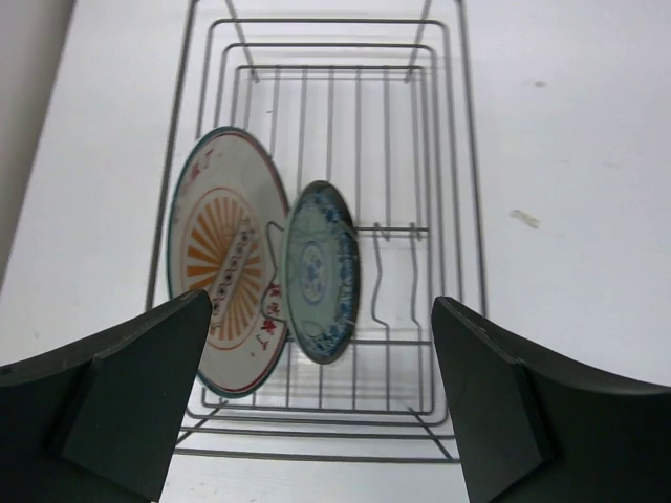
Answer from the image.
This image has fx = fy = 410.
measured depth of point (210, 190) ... 276 millimeters.
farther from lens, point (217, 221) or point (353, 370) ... Point (353, 370).
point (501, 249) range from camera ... 420 millimeters.
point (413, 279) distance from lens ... 414 millimeters.
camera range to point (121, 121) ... 468 millimeters.
